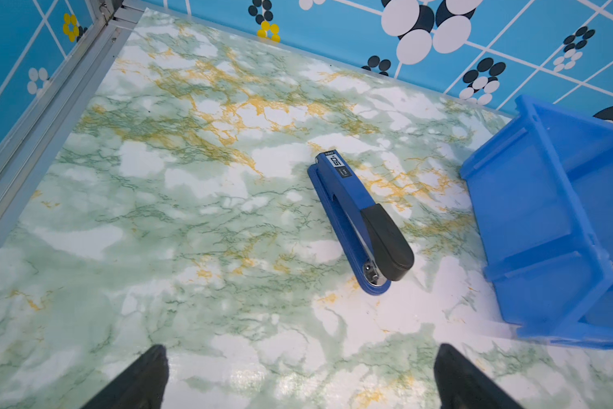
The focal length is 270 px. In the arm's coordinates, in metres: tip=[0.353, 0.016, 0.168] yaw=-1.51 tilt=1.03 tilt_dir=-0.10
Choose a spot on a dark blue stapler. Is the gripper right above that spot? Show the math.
Dark blue stapler: at (376, 248)
Going straight down, the gripper lands at: (246, 371)
Error right in the picture ≈ 0.105 m
Error up in the picture ≈ 0.090 m
Picture right, in the arm's axes = (cos(yaw), sin(yaw)) = (cos(-1.51), sin(-1.51)) = (0.061, -0.998)
Picture up, in the arm's axes = (-sin(yaw), cos(yaw)) = (0.998, 0.061)
Move = error right · picture right + error up · picture up = 0.105 · (0.061, -0.998) + 0.090 · (0.998, 0.061) = (0.096, -0.099) m
Goal = tip + move = (0.353, 0.016) + (0.096, -0.099) = (0.449, -0.083) m
Length of the move = √(0.096² + (-0.099)²) = 0.138 m
Lined up (within 0.02 m)? 0.138 ≥ 0.02, so no
